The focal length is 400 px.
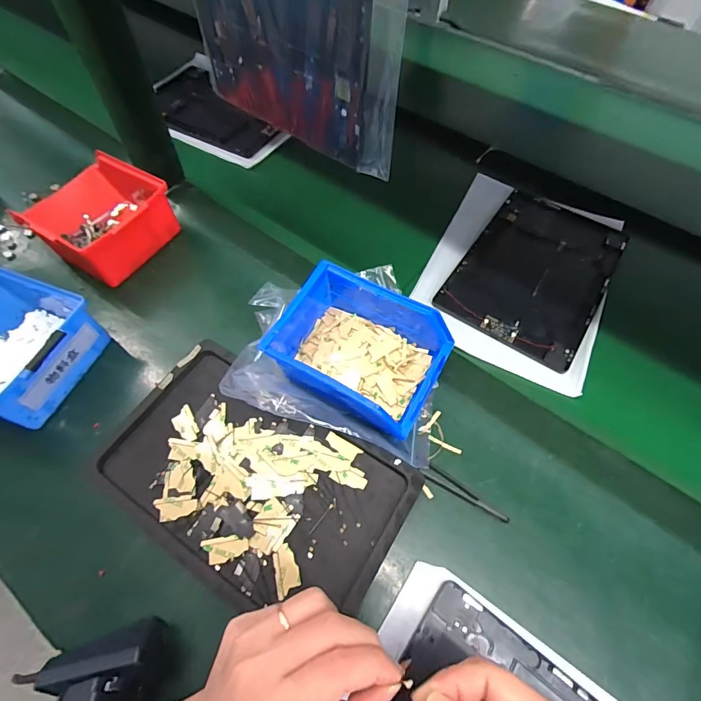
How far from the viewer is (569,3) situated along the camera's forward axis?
99.9cm

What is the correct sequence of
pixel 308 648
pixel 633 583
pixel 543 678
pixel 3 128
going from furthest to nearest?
1. pixel 3 128
2. pixel 633 583
3. pixel 543 678
4. pixel 308 648

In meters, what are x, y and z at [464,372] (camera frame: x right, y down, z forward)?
(0.115, 0.022, 0.396)

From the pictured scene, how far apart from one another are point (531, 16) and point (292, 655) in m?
1.383

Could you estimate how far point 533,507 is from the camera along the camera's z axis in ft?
1.096

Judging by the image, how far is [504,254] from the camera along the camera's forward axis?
19.16 inches

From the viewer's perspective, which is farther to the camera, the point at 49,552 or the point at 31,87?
the point at 31,87

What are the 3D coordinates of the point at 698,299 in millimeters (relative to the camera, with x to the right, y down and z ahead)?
(514, -75, 584)

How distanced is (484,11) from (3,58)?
3.580 feet

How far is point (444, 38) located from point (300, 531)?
1138 mm

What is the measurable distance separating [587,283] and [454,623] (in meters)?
0.384

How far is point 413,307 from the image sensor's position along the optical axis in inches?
13.58

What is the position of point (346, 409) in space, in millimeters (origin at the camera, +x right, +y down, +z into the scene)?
(-4, 55, 367)

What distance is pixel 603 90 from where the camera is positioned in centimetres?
72.0

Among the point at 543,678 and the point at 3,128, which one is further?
the point at 3,128

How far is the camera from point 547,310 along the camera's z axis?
17.44 inches

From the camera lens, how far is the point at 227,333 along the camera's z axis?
0.441 metres

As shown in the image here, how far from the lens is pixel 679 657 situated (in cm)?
28.7

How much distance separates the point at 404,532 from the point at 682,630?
0.213m

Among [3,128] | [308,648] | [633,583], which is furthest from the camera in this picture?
[3,128]

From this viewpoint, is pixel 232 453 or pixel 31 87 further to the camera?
pixel 31 87

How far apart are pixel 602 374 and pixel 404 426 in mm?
248

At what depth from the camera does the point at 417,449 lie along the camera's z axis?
35.0 cm
